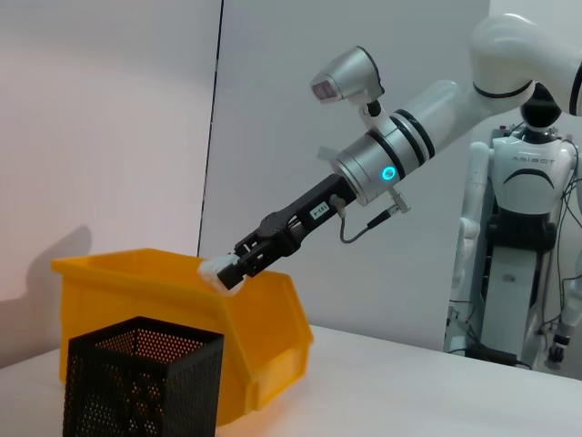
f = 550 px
The distance between the lens and the spot at (242, 87) is 87.0 cm.
The distance between the lens and the spot at (70, 53) is 60.2 cm.
The distance between the lens and the spot at (452, 331) is 244.9 cm.
The distance between the lens and the spot at (549, 238) is 220.6 cm.
